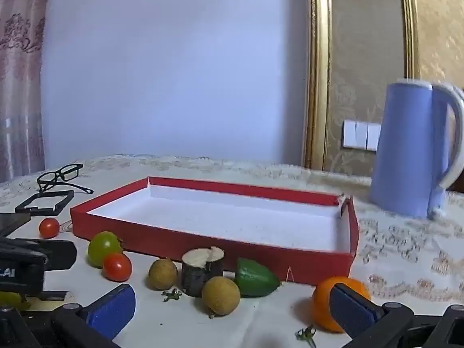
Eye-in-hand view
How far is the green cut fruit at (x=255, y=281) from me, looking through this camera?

About 0.230 m.

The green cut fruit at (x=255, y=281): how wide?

Somewhere near 0.027 m.

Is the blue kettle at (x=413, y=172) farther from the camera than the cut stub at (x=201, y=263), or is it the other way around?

The blue kettle sits farther back.

